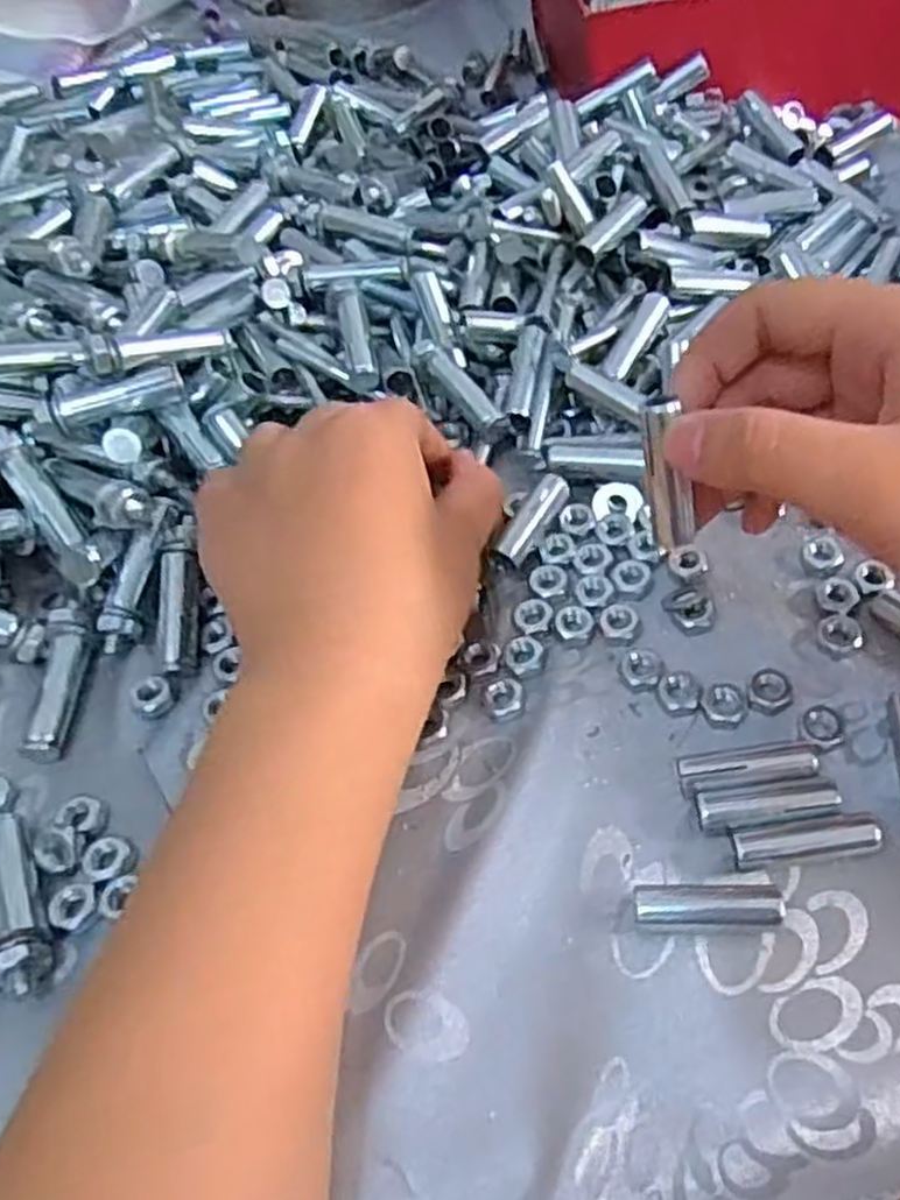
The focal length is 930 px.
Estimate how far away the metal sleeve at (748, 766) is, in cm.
26.8
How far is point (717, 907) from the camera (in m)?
0.242
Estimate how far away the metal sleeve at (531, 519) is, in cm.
32.2
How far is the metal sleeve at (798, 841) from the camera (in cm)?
25.4
